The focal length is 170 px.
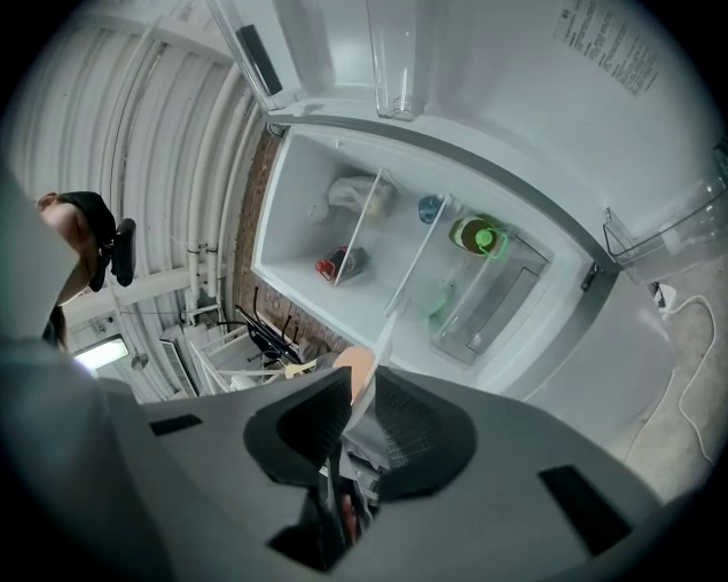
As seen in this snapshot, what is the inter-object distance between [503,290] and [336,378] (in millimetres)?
468

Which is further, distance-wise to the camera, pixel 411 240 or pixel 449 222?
pixel 411 240

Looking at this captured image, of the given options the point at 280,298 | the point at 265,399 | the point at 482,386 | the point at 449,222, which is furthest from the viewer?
the point at 280,298

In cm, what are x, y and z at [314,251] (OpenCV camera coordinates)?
(-21.5, -17.2, 72.6)

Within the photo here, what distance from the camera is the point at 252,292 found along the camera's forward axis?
4.837 feet

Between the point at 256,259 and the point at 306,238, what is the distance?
210 mm

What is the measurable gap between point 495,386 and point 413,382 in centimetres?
41.6

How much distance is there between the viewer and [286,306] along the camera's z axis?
1330 millimetres

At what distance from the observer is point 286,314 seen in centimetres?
136.1

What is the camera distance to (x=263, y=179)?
1.080 metres

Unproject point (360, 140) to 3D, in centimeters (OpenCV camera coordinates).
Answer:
(-0.8, -31.9, 29.6)

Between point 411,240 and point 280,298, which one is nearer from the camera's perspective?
point 411,240

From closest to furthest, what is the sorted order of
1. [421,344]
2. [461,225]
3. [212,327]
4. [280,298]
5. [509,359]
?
[509,359], [461,225], [421,344], [280,298], [212,327]

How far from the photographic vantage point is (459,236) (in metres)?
0.416

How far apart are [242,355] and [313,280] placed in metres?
1.280

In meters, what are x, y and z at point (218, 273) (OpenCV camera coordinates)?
(-1.340, -0.157, 1.317)

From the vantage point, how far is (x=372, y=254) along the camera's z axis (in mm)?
804

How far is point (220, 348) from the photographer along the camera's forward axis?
1.014m

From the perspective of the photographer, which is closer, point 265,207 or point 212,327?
point 265,207

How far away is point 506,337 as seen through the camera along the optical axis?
0.368 meters

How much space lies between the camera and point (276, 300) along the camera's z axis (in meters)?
1.358

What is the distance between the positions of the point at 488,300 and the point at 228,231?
6.217ft

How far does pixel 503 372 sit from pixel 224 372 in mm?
1344
